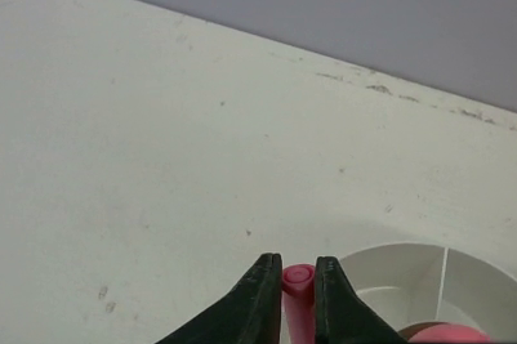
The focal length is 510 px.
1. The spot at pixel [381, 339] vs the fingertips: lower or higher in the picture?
The spot at pixel [381, 339] is lower in the picture.
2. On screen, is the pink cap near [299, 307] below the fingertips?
Yes.
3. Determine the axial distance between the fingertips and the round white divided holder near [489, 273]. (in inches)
I'd say 1.8 inches.
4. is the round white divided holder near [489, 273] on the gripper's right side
yes
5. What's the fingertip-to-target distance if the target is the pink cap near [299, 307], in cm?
1.3 centimetres in a straight line.
